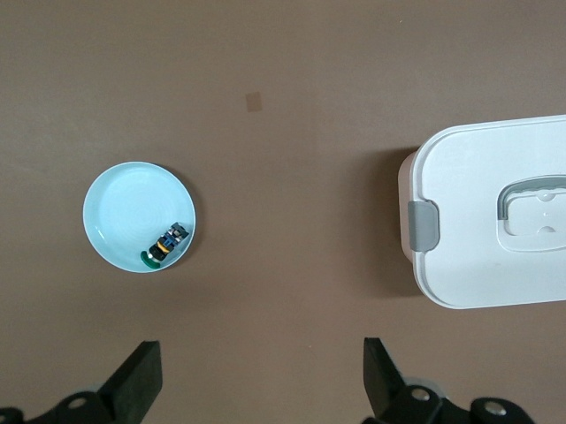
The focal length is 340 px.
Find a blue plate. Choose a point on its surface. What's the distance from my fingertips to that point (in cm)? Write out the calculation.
Where the fingertips would meet: at (264, 345), depth ≈ 16.4 cm
Blue plate: at (136, 199), depth ≈ 57.3 cm
Forward = object depth - fingertip depth = 57.3 - 16.4 = 40.9 cm
Right of the fingertips ≈ -24.0 cm
Down from the fingertips ≈ -9.0 cm
Total distance = √(forward² + right² + down²) = √(40.9² + (-24.0)² + (-9.0)²) = 48.3 cm
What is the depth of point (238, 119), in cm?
55.7
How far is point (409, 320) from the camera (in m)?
0.61
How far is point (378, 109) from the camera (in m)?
0.56
